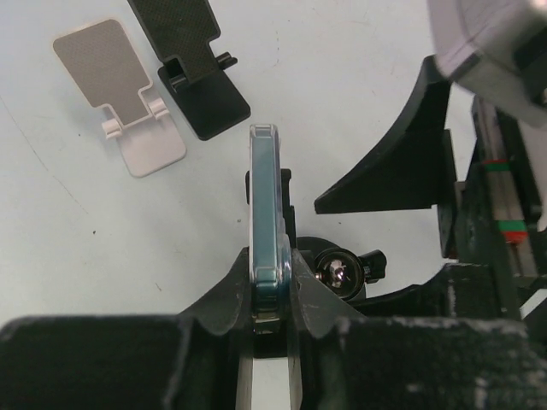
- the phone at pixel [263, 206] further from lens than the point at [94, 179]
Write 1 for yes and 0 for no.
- 0
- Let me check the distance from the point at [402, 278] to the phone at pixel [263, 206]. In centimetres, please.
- 27.2 cm
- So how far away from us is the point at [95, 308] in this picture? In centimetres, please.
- Maybe 32.4 cm.
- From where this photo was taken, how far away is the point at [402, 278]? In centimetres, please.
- Close to 34.1 cm.
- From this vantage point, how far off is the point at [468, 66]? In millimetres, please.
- It's roughly 82 mm from the lens.
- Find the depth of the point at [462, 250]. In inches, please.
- The point at [462, 250] sits about 5.6 in away.
